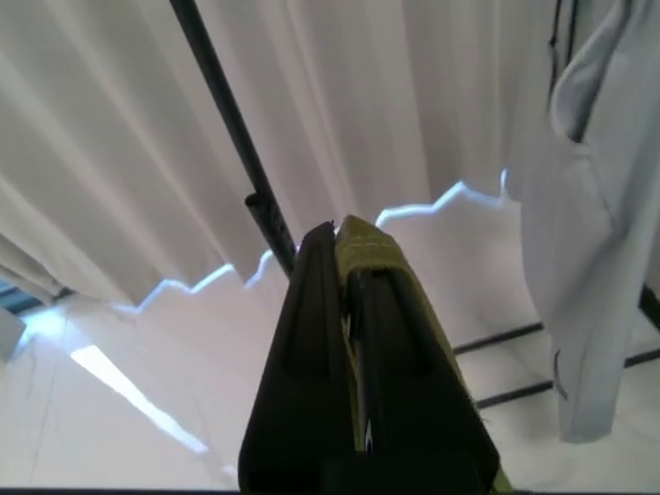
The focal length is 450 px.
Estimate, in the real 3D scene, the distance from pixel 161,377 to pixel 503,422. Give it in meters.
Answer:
0.94 m
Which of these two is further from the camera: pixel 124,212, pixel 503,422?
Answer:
pixel 124,212
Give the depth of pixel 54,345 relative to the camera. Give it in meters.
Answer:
1.46 m
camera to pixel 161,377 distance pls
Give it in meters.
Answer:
1.31 m
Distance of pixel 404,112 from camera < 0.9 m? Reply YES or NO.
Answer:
NO
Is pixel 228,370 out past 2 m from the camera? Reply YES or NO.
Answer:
NO
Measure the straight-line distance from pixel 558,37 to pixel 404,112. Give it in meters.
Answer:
0.73 m
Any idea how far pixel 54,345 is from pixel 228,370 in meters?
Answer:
0.68 m
